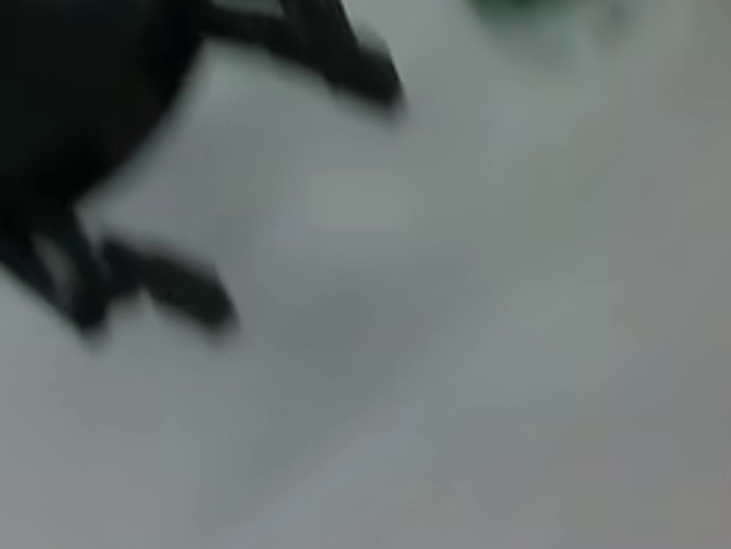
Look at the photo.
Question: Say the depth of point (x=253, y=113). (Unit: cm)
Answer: Around 58.1 cm

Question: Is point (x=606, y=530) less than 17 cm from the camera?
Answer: No

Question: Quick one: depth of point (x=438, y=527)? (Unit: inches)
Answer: Around 17.5 in

